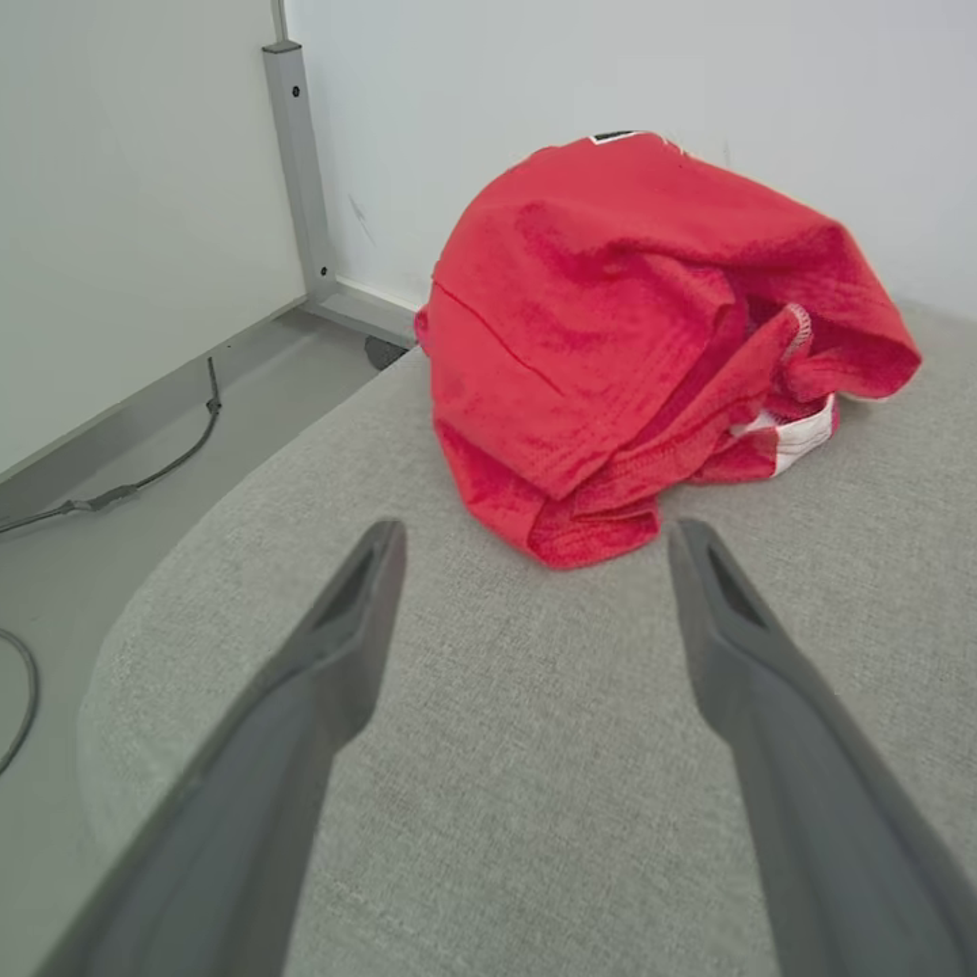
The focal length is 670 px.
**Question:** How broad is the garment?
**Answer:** 18.1 cm.

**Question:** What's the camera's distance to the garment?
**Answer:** 27.0 cm.

